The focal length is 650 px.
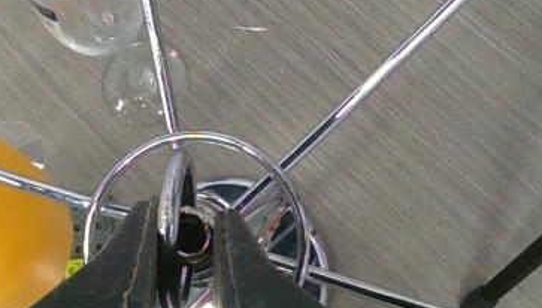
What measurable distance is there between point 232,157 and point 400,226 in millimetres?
133

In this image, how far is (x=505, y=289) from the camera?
43.7cm

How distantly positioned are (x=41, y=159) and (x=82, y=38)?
0.196m

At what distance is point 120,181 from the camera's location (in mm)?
487

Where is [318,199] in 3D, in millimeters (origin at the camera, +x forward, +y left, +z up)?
(486, -34, -34)

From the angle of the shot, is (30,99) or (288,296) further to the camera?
(30,99)

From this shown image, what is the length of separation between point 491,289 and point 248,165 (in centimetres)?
18.7

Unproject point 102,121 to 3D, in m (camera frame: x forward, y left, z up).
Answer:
(0.497, 0.133, 0.025)

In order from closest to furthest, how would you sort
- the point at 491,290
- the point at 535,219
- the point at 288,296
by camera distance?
the point at 288,296, the point at 491,290, the point at 535,219

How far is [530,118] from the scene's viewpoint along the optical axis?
1.636 feet

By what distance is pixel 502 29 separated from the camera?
51.2 centimetres

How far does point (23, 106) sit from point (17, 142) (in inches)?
1.17

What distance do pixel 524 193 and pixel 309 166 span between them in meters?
0.155

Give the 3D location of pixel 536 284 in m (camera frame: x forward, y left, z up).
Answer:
(0.476, -0.185, -0.092)

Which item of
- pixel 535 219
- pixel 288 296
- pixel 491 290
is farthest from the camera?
pixel 535 219

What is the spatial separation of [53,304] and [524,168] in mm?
458

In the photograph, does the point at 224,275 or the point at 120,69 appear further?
the point at 120,69

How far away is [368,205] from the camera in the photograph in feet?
1.594

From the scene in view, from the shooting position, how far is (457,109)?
500 mm

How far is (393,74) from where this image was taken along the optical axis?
0.505 metres

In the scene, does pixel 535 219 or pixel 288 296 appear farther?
pixel 535 219

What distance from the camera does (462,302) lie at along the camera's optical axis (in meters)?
0.470

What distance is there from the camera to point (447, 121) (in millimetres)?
498
